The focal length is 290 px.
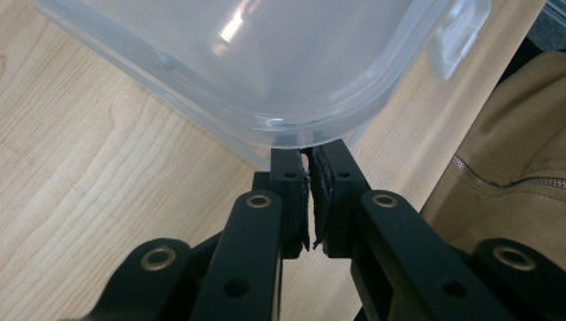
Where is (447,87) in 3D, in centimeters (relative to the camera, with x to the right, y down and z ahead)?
(14.8, -6.5, 25.8)

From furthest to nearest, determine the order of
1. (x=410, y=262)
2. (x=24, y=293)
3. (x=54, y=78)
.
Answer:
(x=54, y=78) > (x=24, y=293) > (x=410, y=262)

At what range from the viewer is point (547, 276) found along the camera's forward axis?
5.4cm

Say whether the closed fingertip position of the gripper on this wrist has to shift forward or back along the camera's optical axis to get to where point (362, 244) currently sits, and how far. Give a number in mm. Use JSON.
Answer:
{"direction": "back", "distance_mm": 37}

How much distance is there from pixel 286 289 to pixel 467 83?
23.9cm

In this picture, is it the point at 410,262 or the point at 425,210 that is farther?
the point at 425,210

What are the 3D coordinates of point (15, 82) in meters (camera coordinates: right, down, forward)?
(-0.216, -0.063, 0.232)

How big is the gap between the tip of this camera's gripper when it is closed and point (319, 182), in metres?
0.019

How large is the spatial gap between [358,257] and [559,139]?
0.859 feet

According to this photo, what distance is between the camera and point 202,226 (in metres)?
0.228

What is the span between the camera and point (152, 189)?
0.750ft

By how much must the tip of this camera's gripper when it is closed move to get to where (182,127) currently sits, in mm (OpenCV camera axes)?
(-92, -34, 123)

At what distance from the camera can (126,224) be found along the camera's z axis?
0.224 metres

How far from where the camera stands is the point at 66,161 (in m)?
0.227

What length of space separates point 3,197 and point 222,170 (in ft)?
0.548

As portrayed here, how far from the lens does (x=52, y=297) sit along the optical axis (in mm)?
214

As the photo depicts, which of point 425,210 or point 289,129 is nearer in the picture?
point 289,129

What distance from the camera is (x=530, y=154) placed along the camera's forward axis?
266 millimetres

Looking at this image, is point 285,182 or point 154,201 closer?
point 285,182

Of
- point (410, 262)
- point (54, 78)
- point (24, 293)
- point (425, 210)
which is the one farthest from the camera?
point (425, 210)

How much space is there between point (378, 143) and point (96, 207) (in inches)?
9.19

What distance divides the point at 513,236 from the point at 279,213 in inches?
8.88

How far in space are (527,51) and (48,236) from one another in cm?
52.2

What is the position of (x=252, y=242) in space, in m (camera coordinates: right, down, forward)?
(-0.006, 0.018, 0.062)

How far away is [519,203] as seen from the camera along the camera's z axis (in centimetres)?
22.1

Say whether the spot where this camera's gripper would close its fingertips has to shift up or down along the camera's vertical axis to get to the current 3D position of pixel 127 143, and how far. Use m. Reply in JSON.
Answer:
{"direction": "up", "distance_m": 0.021}

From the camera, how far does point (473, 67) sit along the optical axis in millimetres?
262
